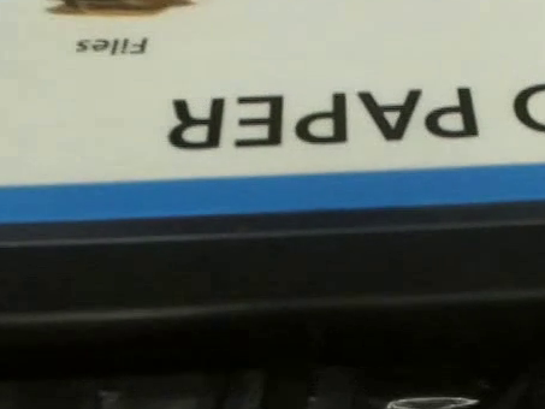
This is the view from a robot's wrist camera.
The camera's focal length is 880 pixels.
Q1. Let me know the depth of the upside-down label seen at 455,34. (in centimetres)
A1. I'd say 21.8 cm.

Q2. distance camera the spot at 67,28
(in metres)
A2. 0.235 m from the camera.

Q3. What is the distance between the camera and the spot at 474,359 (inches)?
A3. 6.5 in or so.

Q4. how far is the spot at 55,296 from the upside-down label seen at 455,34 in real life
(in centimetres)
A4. Just about 11.5 cm.

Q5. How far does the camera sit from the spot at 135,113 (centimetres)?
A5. The camera is 20.6 cm from the spot at 135,113.

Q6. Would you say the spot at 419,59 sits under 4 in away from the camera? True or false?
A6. False

